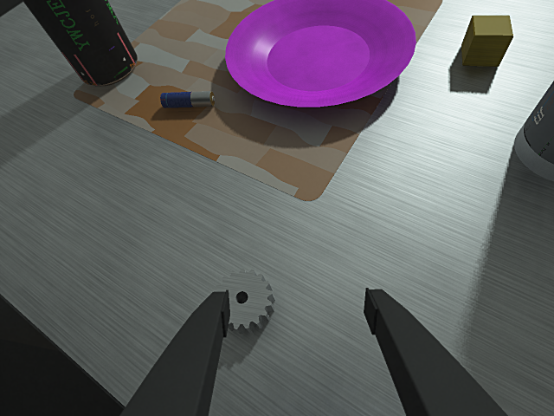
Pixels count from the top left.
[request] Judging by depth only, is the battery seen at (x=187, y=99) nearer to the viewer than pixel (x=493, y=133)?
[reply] No
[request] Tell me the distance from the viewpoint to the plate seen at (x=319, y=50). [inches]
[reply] I'd say 13.6 inches.
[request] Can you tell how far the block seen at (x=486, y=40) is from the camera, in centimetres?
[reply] Somewhere near 29.0 centimetres.
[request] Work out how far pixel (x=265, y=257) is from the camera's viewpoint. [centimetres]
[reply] Maybe 24.2 centimetres.
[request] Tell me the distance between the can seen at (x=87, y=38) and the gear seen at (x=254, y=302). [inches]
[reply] Roughly 11.6 inches.
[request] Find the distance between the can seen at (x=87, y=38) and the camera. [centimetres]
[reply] The depth is 32.0 centimetres.
